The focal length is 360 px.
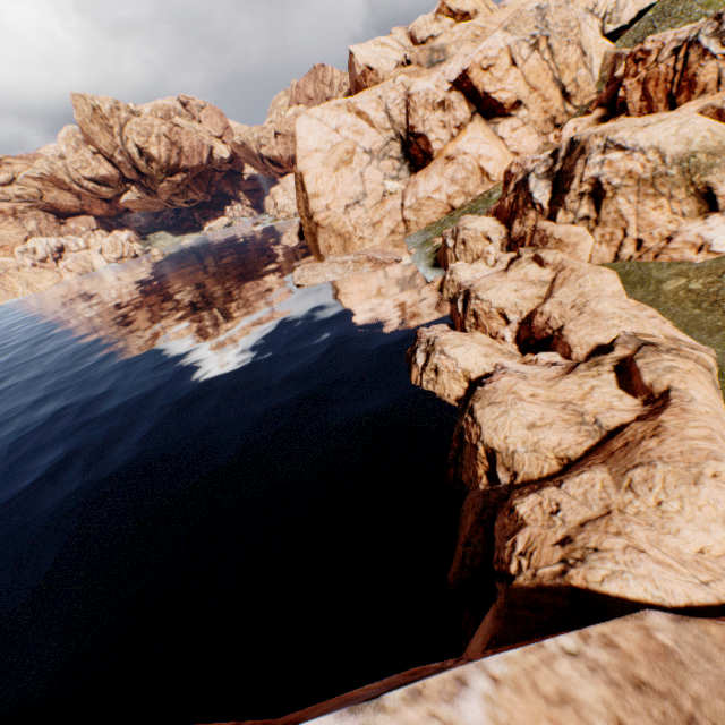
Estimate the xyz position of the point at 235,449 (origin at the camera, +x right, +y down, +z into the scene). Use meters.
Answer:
(-7.01, 4.77, 19.95)

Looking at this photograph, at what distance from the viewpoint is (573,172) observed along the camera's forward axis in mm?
23500

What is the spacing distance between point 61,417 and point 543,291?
36.3m

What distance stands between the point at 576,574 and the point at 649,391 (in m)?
7.04

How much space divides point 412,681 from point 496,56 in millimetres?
65704

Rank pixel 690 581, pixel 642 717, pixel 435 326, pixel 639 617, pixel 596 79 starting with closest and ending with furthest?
1. pixel 642 717
2. pixel 639 617
3. pixel 690 581
4. pixel 435 326
5. pixel 596 79

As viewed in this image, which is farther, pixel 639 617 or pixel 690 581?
pixel 690 581

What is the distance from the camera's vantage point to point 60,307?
74938 mm

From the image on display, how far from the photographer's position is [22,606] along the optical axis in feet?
47.9

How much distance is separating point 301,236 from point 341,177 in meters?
17.3

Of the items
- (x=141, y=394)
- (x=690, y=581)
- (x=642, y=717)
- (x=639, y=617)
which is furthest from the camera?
(x=141, y=394)

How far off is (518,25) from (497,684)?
69.7m

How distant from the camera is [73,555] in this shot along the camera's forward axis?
1627 centimetres

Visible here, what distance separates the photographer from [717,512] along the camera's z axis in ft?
21.6

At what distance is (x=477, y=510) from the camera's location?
11.1m

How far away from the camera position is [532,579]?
22.4ft

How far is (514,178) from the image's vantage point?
31266mm

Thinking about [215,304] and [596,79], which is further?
[596,79]

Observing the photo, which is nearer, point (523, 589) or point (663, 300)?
point (523, 589)

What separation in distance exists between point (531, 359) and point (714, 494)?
10.9m

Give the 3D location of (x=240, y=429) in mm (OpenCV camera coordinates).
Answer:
(-7191, 3980, 21406)

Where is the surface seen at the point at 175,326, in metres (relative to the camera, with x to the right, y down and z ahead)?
(-22.16, -4.22, 42.84)

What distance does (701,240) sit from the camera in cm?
1877
